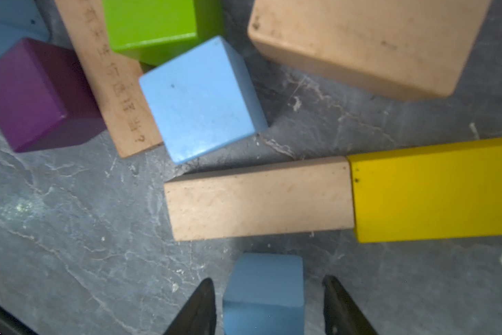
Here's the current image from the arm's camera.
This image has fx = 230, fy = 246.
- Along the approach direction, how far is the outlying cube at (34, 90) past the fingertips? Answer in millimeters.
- 19 mm
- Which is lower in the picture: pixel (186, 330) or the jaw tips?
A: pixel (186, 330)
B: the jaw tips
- A
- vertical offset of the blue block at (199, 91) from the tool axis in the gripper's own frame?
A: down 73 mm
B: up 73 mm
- B
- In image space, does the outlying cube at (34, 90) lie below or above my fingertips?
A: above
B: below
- A
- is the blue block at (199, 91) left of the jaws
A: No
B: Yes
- B
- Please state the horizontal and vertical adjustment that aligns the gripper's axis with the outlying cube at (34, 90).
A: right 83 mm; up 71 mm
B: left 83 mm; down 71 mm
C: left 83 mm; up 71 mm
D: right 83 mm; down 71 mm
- C
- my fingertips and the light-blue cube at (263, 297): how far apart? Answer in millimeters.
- 12 mm
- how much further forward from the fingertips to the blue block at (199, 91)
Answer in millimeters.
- 9 mm
